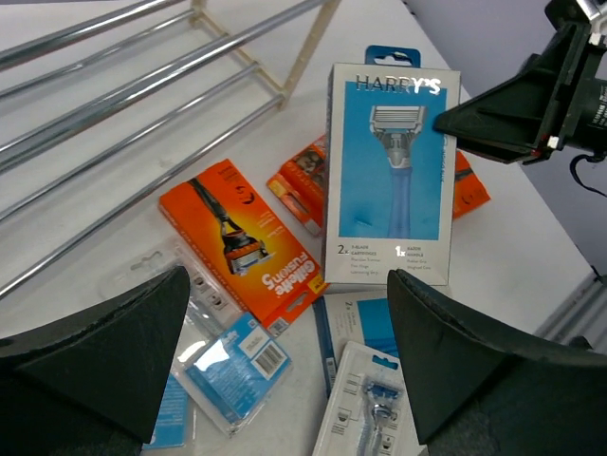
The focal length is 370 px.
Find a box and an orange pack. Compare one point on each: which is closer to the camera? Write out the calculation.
Box: pixel (391, 165), depth ≈ 32.3 cm
Orange pack: pixel (239, 237), depth ≈ 41.7 cm
Depths: 32.3 < 41.7
Answer: box
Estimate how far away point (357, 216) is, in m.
0.323
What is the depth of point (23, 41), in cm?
43.1
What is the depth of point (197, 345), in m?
0.356
